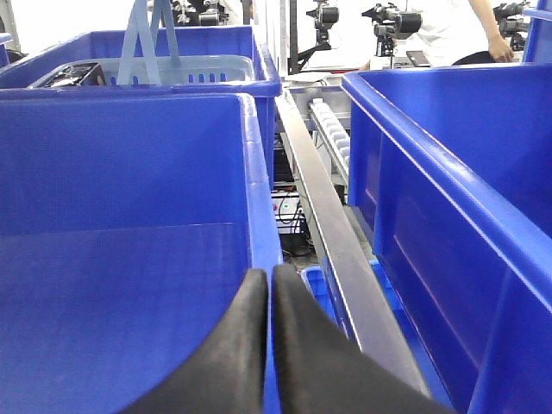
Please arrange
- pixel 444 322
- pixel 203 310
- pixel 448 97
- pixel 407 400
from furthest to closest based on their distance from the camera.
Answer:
pixel 448 97 > pixel 203 310 > pixel 444 322 > pixel 407 400

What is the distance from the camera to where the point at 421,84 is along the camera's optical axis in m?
0.488

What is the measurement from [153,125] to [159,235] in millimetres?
127

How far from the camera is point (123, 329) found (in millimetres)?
365

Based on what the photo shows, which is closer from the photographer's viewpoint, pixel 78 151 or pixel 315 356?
pixel 315 356

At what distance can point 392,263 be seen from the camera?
416mm

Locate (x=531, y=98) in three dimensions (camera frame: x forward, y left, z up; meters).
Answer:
(0.506, -0.315, 0.105)

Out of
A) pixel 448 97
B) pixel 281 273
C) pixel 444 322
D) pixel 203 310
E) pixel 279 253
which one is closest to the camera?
pixel 281 273

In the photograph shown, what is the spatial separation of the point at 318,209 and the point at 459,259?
0.226 meters

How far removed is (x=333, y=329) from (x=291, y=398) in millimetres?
19

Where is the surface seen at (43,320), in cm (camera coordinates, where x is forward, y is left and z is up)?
(37.7, 19.4, -11.7)

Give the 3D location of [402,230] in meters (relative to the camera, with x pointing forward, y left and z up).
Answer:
(0.384, -0.124, -0.039)

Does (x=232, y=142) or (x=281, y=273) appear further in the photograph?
(x=232, y=142)

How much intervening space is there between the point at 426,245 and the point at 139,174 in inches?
12.01

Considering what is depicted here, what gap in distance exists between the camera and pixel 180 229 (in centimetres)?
49.7

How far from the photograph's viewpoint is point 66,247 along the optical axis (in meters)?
0.474

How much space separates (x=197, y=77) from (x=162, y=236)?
12.75 inches

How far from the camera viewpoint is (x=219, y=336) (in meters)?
0.082

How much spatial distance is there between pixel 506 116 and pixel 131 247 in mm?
464

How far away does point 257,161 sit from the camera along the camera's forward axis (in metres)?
0.312

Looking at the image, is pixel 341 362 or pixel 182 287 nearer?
pixel 341 362

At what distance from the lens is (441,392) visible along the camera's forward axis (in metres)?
0.314

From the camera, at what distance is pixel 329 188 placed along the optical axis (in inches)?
21.47
